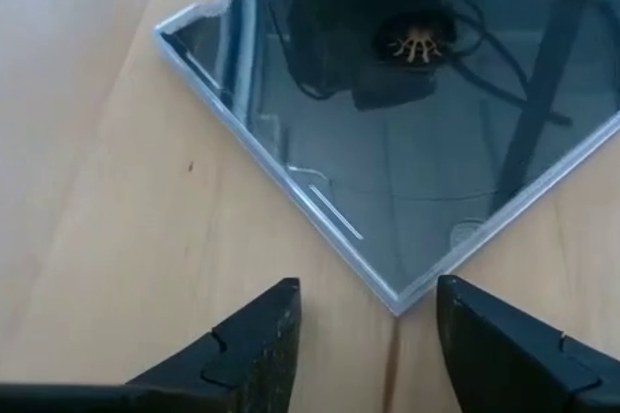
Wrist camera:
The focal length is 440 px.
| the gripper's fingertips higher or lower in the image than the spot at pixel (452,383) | higher |
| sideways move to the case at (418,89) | right 2 cm |
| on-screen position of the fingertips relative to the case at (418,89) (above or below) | below |
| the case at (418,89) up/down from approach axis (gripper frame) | up 5 cm |
